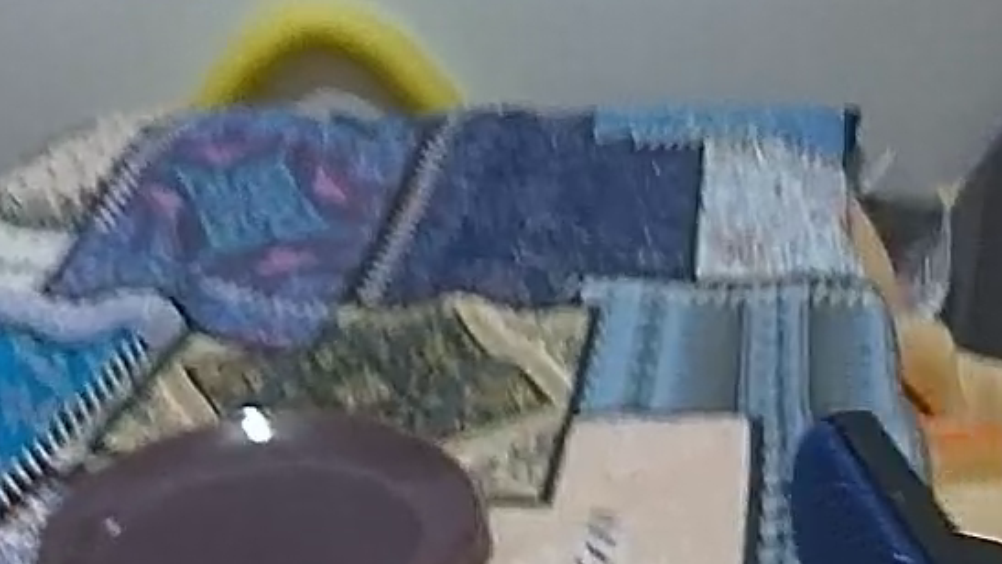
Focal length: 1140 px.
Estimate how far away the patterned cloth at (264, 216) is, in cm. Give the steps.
Actual size ≈ 18.7 cm
Endpoints: (113, 180), (373, 242)
Size in pixels = sqrt((373 - 113)^2 + (242 - 180)^2) = 267 px
Distance = focal length * actual size / size in pixels = 1140 * 18.7 / 267 = 79.8 cm
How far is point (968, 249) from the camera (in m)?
1.432
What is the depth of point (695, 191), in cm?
73.2
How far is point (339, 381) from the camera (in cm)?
62.2
